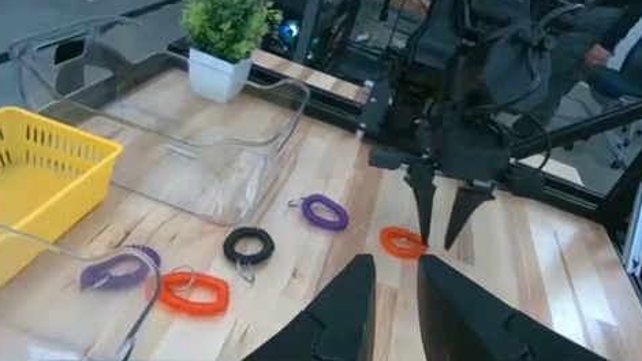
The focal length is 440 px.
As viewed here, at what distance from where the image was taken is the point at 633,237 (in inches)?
23.65

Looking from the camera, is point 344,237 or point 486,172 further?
point 344,237

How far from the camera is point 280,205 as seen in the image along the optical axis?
51.6 cm

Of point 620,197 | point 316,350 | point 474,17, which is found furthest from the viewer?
point 620,197

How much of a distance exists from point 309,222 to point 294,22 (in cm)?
227.1

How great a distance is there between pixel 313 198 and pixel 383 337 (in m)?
0.19

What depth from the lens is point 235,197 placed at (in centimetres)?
50.5

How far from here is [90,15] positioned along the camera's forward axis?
3.10 metres

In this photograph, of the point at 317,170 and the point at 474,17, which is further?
the point at 317,170

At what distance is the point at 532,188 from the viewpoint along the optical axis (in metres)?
0.68

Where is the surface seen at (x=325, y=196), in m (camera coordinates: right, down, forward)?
(0.007, 0.020, 0.553)

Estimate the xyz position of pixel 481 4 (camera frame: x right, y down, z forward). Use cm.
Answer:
(15.8, -17.3, 42.9)

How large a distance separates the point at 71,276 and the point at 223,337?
0.13 meters

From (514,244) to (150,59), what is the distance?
0.59 metres

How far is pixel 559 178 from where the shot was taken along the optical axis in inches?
28.55

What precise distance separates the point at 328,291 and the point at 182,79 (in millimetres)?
678

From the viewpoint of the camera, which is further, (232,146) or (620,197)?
(620,197)

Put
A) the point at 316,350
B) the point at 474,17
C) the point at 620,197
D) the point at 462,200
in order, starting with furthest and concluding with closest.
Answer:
the point at 620,197
the point at 462,200
the point at 474,17
the point at 316,350

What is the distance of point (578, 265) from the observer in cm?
56.7

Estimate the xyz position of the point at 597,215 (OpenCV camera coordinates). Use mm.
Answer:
(445, 56, 673)

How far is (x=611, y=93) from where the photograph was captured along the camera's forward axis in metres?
3.05

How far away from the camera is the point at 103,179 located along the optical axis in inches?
16.93

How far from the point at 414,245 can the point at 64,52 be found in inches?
17.40
